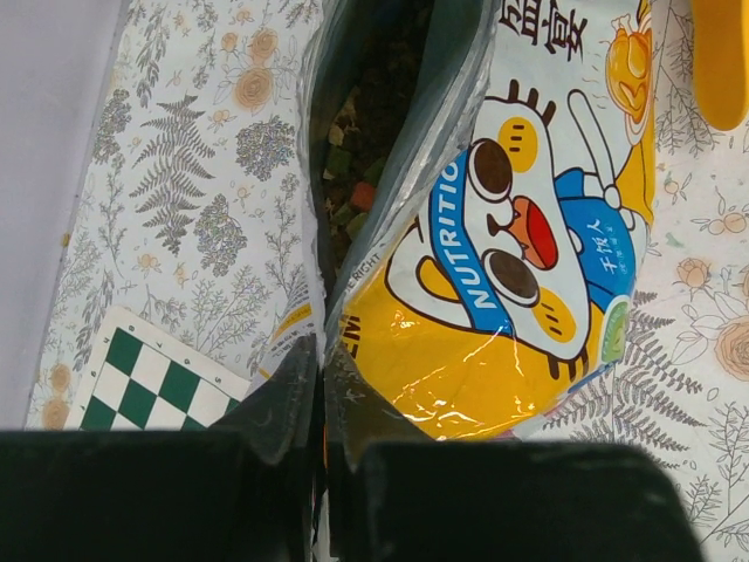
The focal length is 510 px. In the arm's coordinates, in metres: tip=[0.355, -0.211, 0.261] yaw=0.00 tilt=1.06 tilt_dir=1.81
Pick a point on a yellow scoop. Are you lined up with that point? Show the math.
Yellow scoop: pixel (723, 79)
Where the gripper would land if it went straight down: (454, 352)
Gap right in the image ≈ 0.167 m
Gap up in the image ≈ 0.156 m
Image right, in the arm's axes = (cos(yaw), sin(yaw)) = (cos(0.00), sin(0.00)) = (1.000, 0.000)
Image up, in the arm's axes = (-sin(yaw), cos(yaw)) = (0.000, 1.000)
Move = gap right × image right + gap up × image up = 0.167 × (1.000, 0.000) + 0.156 × (0.000, 1.000) = (0.167, 0.156) m
Target = tip + move = (0.355, -0.211) + (0.167, 0.156) = (0.522, -0.055) m
Length of the move = √(0.167² + 0.156²) = 0.229 m
Lined up (within 0.02 m)? 0.229 ≥ 0.02, so no
